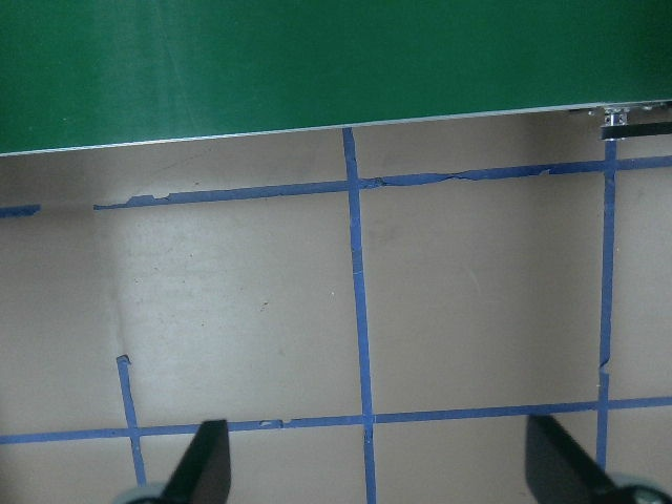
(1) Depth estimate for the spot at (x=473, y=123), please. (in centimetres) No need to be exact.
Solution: about 45 centimetres
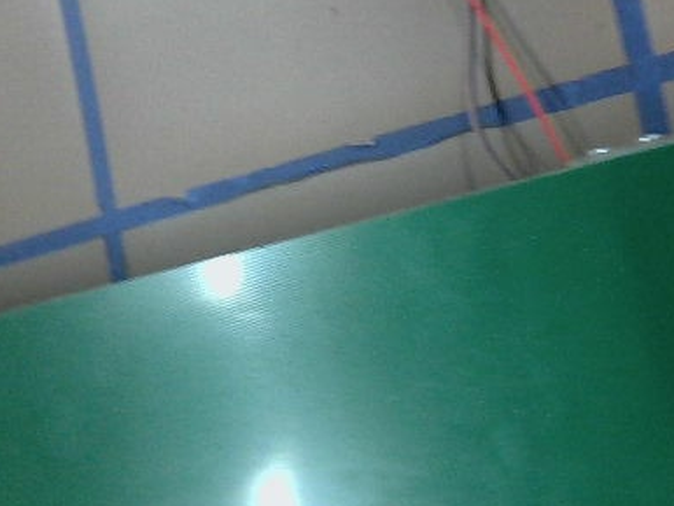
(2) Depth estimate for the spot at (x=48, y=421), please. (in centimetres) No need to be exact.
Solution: about 31 centimetres
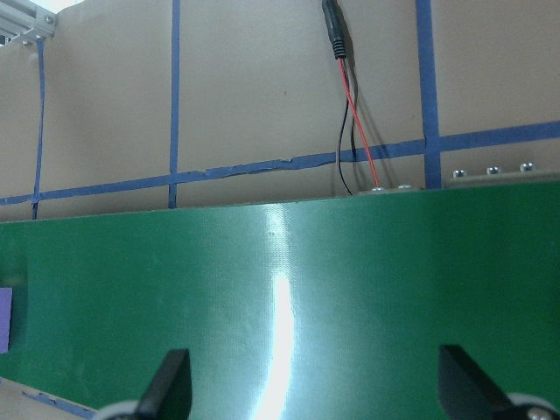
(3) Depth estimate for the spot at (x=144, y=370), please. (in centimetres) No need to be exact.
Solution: about 29 centimetres
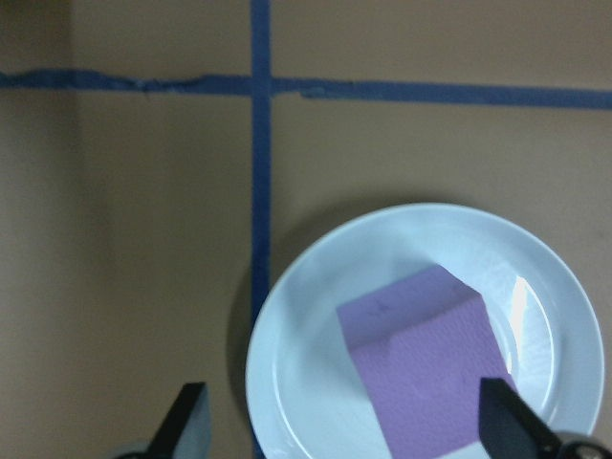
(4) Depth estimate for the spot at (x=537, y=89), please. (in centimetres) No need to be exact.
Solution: about 23 centimetres
